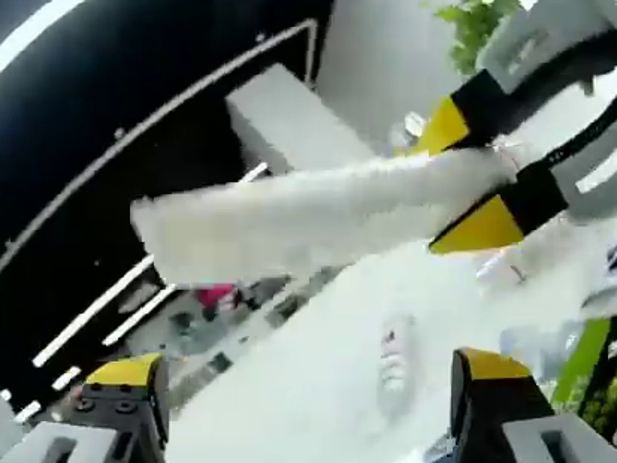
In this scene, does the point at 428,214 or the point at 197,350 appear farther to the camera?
the point at 197,350

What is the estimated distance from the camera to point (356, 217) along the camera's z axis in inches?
4.01

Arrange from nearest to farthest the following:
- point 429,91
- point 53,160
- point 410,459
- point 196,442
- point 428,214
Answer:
point 428,214 → point 410,459 → point 196,442 → point 53,160 → point 429,91

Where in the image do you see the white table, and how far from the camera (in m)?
[301, 433], 0.267 m

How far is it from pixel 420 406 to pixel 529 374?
0.133 m

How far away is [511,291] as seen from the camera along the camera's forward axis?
0.209m

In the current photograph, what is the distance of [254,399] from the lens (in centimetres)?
48.5

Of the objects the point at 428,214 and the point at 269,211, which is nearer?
the point at 269,211

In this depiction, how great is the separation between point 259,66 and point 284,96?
460mm

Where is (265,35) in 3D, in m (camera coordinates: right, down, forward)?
(-0.408, -1.872, 2.593)

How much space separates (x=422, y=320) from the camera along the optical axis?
30.7 cm

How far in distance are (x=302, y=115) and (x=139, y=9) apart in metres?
1.805

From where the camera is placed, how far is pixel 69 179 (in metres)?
2.266

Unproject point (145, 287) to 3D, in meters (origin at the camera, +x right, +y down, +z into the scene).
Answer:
(-2.767, 0.991, 4.856)

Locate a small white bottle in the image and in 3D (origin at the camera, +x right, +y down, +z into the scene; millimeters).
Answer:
(395,351), at (69, 96, 233)

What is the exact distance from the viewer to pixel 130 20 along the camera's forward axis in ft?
5.117

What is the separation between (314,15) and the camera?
2775 mm

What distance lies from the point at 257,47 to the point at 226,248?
3.135m

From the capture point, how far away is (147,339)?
4859 millimetres
